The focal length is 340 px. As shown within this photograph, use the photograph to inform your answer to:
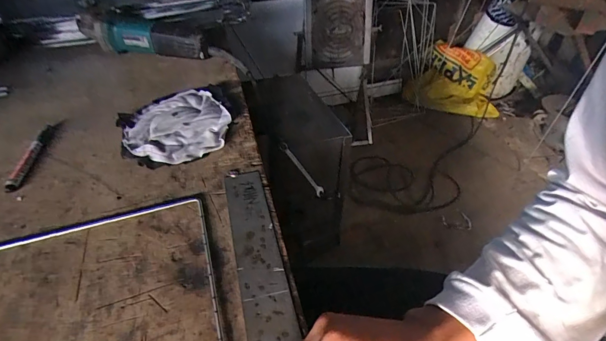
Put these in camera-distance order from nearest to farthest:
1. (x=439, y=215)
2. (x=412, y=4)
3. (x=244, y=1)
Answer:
(x=244, y=1), (x=439, y=215), (x=412, y=4)

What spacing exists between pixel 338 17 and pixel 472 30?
1.011 metres

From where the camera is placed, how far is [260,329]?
29.4cm

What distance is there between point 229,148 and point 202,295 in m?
0.216

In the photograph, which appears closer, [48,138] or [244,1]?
[48,138]

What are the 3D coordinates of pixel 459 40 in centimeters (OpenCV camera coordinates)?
(94.5, -78.4, 205.0)

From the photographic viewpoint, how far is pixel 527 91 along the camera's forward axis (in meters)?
2.094

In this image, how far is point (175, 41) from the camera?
0.655m

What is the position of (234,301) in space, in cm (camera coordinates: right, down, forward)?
(-6.4, 12.1, 31.5)

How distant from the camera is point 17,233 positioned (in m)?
0.374

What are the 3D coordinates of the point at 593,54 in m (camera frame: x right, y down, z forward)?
(1.215, -0.485, 1.423)

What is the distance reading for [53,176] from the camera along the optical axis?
0.438 metres

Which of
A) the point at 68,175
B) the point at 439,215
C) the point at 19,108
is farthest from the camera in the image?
the point at 439,215

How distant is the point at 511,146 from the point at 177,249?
5.945 feet

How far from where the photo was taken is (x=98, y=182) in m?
0.428

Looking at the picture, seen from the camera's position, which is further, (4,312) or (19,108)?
(19,108)

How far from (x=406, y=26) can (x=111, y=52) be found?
170.0 cm

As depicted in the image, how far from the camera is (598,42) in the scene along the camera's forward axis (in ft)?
4.670

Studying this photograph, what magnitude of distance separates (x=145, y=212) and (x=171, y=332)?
0.147 m

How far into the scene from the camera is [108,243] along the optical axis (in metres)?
0.362

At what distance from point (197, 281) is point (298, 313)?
0.334 ft

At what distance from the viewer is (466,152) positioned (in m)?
1.684
